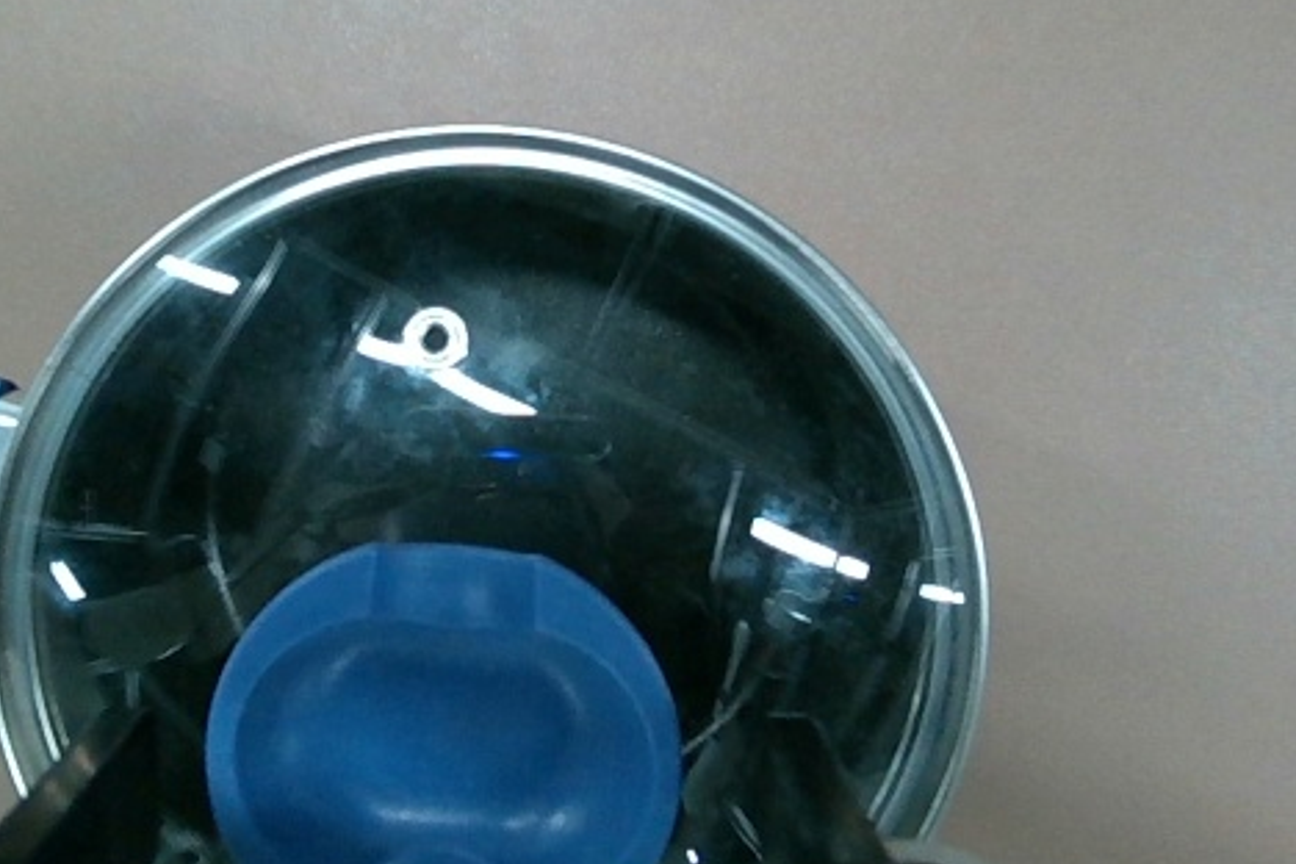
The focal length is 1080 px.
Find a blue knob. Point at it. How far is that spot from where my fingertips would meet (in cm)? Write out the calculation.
Where the fingertips would meet: at (461, 739), depth ≈ 16.4 cm
Blue knob: at (441, 746), depth ≈ 13.9 cm
Forward = object depth − fingertip depth = 13.9 − 16.4 = -2.5 cm
Right of the fingertips ≈ -0.1 cm
Down from the fingertips ≈ -0.9 cm
Straight-line distance = √(forward² + right² + down²) = √((-2.5)² + (-0.1)² + (-0.9)²) = 2.7 cm
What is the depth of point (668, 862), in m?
0.170
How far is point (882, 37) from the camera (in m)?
0.257
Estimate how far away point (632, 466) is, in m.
0.179
